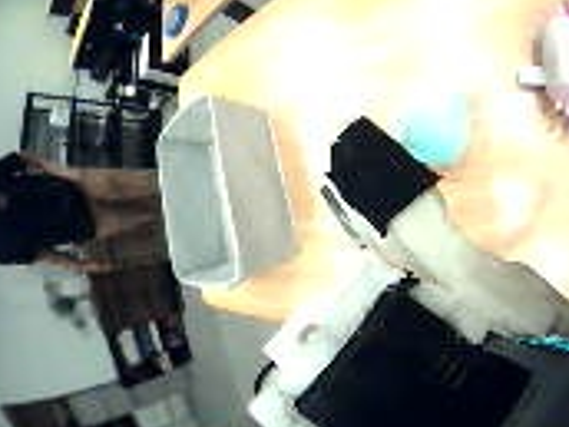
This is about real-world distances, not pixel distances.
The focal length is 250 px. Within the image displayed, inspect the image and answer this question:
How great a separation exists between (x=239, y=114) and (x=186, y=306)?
238.2cm

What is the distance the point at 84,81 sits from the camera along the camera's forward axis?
206.0 centimetres

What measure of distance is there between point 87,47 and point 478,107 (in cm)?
306.5

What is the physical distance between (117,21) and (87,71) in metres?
0.787

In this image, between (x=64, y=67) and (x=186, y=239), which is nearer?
(x=186, y=239)

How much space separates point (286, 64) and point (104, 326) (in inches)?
97.30

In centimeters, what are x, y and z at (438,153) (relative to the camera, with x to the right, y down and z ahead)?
(19.4, -6.8, 27.7)

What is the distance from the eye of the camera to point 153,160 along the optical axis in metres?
2.509

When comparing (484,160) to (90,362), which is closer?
(484,160)

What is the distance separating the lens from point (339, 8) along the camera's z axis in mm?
378

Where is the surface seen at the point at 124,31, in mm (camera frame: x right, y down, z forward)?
(-1548, -1660, 1684)

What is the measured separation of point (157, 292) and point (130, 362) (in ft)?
2.503

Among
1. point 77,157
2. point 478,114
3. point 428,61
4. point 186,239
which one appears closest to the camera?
point 478,114

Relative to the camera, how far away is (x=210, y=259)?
589mm

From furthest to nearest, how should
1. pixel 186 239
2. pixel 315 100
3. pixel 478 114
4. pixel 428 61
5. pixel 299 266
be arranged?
pixel 186 239
pixel 299 266
pixel 315 100
pixel 428 61
pixel 478 114

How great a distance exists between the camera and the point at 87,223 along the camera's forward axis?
3.207 feet

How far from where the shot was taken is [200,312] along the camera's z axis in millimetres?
2199

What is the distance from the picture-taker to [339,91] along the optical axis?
41.1cm

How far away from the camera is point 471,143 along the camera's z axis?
297mm

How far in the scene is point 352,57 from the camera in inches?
15.12

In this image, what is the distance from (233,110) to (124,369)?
2686 millimetres

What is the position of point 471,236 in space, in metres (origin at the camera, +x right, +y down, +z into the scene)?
(0.269, 0.044, 0.314)

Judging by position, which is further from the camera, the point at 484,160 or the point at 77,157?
the point at 77,157
